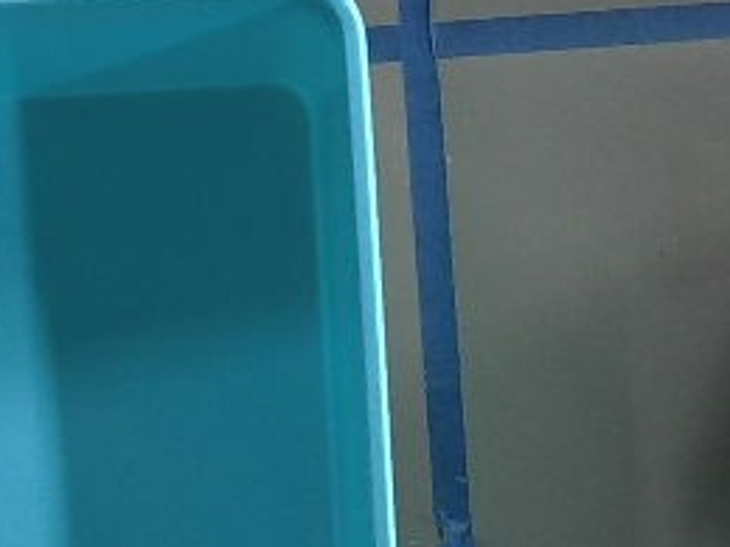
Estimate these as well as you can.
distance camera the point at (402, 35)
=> 358 mm
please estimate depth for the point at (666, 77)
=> 361 mm
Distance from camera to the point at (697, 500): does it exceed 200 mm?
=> yes
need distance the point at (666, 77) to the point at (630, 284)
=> 58 mm
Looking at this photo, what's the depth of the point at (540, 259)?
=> 361 mm
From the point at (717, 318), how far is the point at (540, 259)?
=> 52 mm
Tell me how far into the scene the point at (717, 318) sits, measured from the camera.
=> 364 mm
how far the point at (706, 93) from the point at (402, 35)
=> 85 mm
